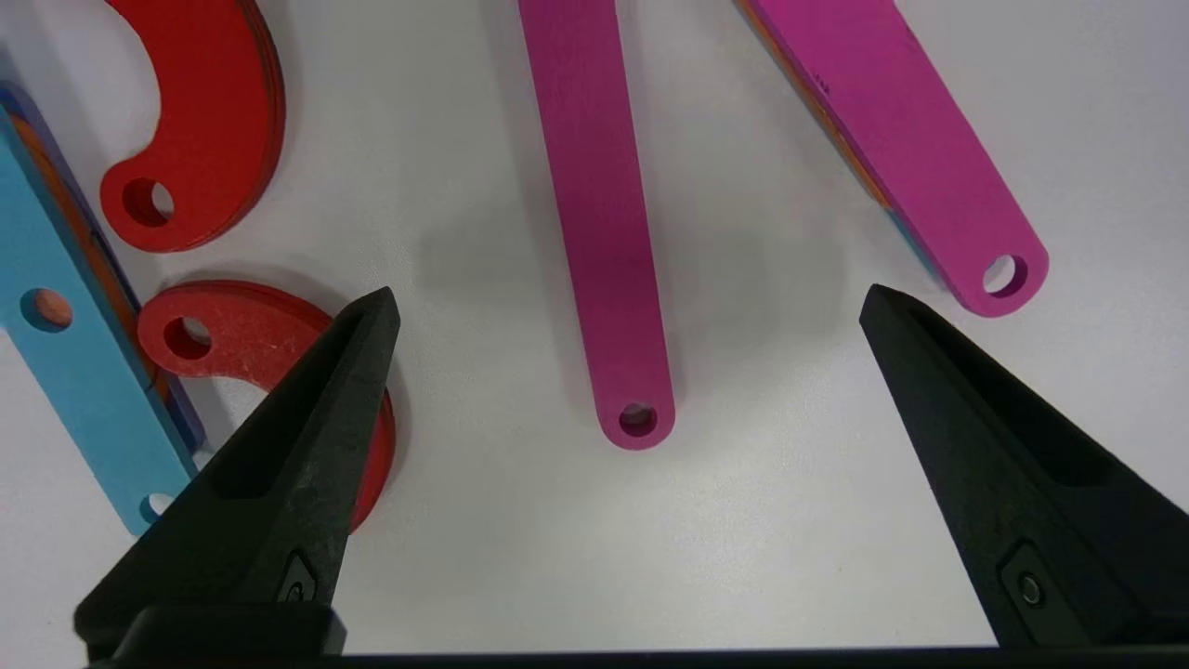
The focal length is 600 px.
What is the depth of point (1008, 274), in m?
0.140
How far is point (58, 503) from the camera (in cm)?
15.1
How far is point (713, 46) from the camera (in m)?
0.122
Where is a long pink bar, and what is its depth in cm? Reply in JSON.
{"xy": [600, 270], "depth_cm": 13.1}
